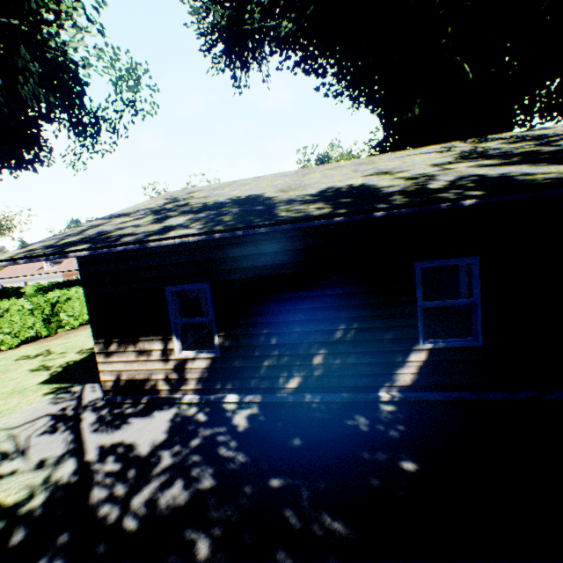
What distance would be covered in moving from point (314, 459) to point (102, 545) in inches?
110

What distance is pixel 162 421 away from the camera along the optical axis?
5730mm

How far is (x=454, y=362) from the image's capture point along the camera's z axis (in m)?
5.16

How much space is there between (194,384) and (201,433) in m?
1.25

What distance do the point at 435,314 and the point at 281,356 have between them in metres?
7.31

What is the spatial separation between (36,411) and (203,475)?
5.43 metres

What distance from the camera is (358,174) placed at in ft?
22.0

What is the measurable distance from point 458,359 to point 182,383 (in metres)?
5.65

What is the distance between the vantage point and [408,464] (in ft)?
13.0

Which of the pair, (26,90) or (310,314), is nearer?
(310,314)

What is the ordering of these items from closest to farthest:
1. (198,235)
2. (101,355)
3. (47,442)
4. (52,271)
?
1. (198,235)
2. (47,442)
3. (101,355)
4. (52,271)

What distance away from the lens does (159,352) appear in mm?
6312

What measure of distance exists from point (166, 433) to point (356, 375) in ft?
12.5

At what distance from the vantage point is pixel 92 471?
4.56m

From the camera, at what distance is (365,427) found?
4.85 meters

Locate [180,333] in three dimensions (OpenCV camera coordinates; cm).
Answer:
(-351, 182, 980)

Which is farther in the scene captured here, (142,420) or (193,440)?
(142,420)

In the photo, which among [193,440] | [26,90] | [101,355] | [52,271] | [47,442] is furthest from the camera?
[52,271]

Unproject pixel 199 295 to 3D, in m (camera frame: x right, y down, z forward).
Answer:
(-3.31, 0.55, 11.32)

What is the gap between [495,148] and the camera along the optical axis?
21.9 feet

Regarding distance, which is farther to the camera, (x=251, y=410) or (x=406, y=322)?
(x=251, y=410)

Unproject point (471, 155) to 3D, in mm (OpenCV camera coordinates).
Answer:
(4291, -2857, 6371)

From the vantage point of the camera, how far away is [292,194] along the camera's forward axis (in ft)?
19.1
